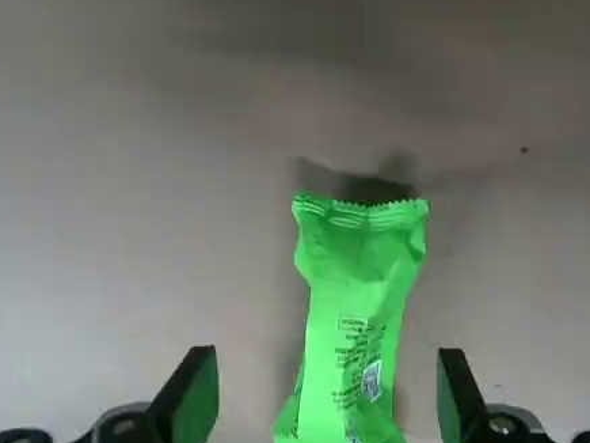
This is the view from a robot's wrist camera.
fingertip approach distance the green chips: 3 cm.
